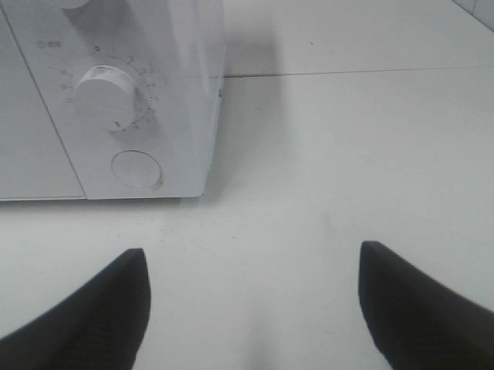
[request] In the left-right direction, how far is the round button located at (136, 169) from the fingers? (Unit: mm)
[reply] Should be 76 millimeters to the left.
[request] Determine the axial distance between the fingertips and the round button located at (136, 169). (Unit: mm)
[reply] Approximately 159 millimeters.
